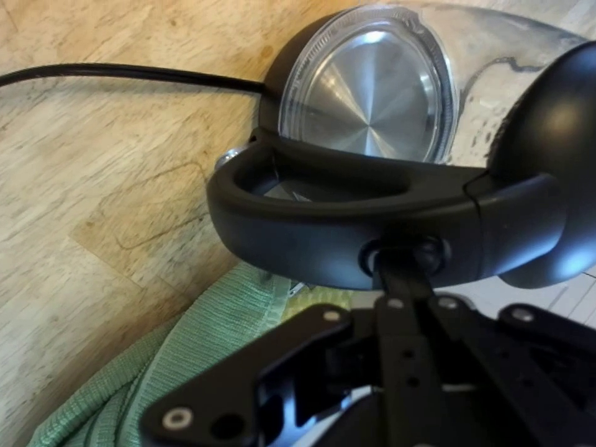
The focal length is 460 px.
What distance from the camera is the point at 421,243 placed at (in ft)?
0.533

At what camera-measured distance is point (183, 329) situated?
0.322 meters

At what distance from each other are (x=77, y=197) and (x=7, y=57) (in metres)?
0.086

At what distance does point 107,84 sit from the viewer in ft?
0.916

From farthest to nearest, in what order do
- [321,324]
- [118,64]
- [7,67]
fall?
[118,64] > [7,67] > [321,324]

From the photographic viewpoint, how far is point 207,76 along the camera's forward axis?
30.3 cm

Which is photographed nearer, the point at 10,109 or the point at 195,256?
the point at 10,109

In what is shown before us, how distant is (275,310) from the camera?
1.073 ft

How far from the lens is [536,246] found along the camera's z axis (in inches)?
6.97

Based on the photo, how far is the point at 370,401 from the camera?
0.300 ft

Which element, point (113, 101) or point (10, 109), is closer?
point (10, 109)

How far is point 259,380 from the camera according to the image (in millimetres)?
95

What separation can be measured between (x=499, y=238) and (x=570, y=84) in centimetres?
6.5

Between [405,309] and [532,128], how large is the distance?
0.098 metres

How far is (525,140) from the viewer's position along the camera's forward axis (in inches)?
6.78

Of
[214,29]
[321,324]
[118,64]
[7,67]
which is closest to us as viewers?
[321,324]

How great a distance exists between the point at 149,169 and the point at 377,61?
165 millimetres

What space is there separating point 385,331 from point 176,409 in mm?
49

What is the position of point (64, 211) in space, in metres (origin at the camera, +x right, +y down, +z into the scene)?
(-0.146, -0.008, 0.291)

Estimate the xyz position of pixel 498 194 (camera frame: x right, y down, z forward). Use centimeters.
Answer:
(7.4, -1.1, 16.6)

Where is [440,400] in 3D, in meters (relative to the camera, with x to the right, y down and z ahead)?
(0.026, 0.032, 0.082)

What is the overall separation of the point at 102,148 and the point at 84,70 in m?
0.047

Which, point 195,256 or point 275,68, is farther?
point 195,256
